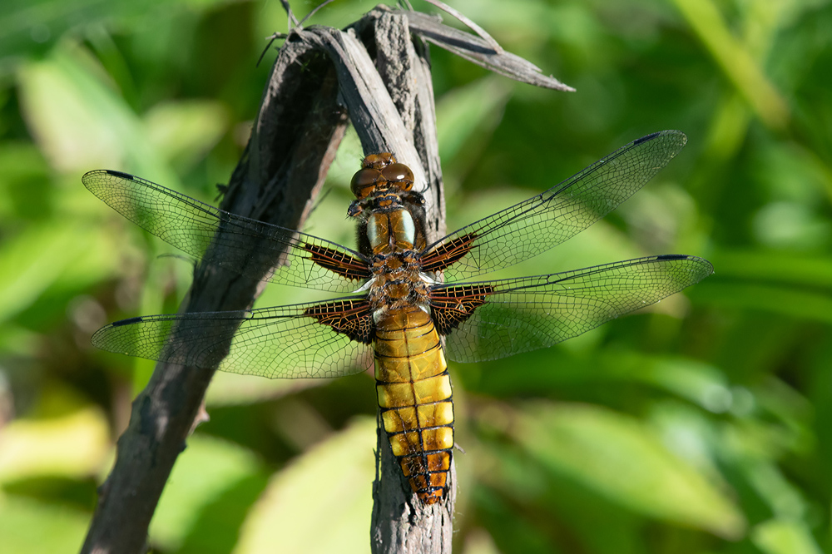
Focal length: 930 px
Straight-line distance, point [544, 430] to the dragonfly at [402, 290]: 5.7 centimeters.
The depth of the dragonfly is 10.7 centimeters.
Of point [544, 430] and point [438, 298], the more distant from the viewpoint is point [544, 430].
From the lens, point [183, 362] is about 9.9 centimeters away.
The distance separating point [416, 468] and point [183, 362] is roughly 2.9 centimeters.
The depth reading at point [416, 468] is 8.7 centimeters.
